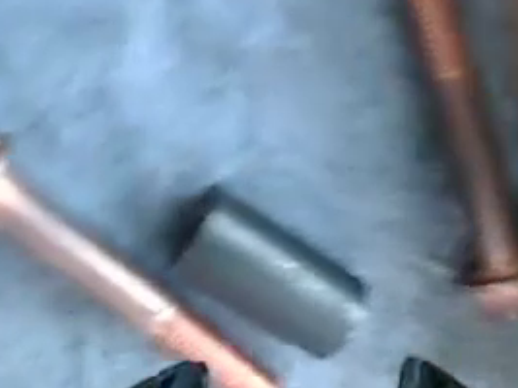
To grasp the grey sleeve, the gripper must open about 1.7cm.
The longest visible dimension of the grey sleeve is 3.5cm.
Along the camera's viewing axis, the grey sleeve is 14.8cm out.
